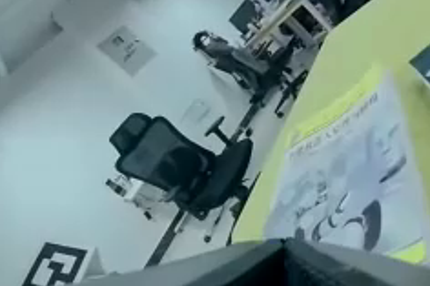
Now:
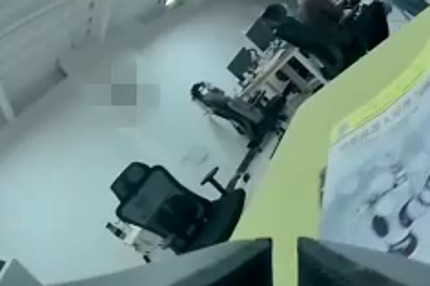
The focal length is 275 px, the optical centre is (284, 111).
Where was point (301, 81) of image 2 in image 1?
[306, 34]
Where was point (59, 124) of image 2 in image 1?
[55, 79]
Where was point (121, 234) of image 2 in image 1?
[121, 190]
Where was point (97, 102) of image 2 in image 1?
[94, 55]
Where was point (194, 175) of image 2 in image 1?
[196, 128]
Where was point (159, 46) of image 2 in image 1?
out of view
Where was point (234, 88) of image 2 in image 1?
[236, 40]
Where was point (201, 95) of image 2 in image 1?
[203, 45]
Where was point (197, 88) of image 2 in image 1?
[200, 37]
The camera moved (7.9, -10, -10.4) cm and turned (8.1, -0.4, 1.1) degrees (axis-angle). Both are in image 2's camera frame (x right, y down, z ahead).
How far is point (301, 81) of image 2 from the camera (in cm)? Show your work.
In image 1: (306, 34)
Lens distortion: small
With the camera's turn undone = (306, 34) rotated by (-8.1, 0.4, -1.1) degrees = (306, 74)
Parallax in y = 74 - 81 = -7 px, too small to triangulate
Estimated depth ~ 424.5 cm
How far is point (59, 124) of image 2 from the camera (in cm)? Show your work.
In image 1: (55, 79)
Lens distortion: too large to triangulate
Estimated depth ~ 284.6 cm
